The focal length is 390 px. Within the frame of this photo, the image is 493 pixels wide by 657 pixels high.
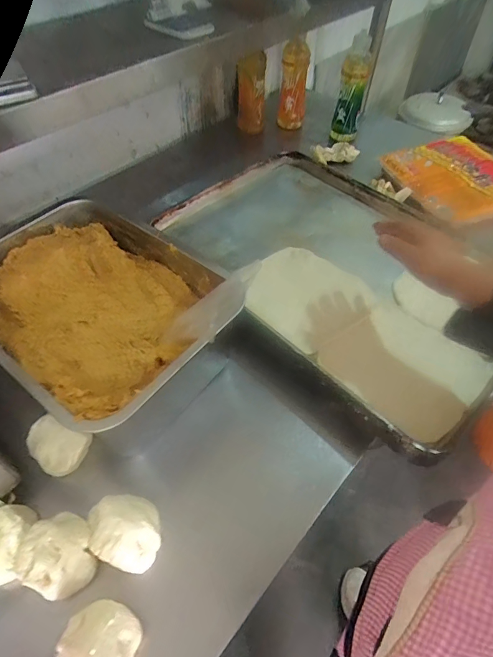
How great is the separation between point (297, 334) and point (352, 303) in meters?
0.109

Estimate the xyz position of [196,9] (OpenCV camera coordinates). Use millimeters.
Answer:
(-76, -486, 592)

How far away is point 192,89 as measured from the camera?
953mm

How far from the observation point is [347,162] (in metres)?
0.944

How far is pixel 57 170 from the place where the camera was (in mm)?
819

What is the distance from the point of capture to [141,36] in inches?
25.20

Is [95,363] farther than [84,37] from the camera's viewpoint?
No

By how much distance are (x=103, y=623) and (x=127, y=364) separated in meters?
0.266

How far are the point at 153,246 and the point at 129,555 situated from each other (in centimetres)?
39.1

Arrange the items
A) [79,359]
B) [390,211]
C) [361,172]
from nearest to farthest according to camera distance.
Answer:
[79,359] < [390,211] < [361,172]

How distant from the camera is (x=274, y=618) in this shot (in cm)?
105.4

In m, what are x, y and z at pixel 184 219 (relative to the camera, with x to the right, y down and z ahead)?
(-0.117, -0.205, 0.734)

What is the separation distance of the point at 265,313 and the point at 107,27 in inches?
19.53

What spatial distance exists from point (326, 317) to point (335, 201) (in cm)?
29.9

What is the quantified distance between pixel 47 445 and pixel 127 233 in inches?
12.41

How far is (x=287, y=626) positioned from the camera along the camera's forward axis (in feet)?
3.454

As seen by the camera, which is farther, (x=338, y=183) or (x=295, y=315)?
(x=338, y=183)

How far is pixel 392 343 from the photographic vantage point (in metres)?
0.569

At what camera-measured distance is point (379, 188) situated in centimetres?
85.0

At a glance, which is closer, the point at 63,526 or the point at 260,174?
the point at 63,526

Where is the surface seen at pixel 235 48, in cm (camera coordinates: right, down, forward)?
(-2.4, -60.7, 84.3)

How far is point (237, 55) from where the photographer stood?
854mm

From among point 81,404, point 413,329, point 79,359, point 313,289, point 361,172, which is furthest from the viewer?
point 361,172
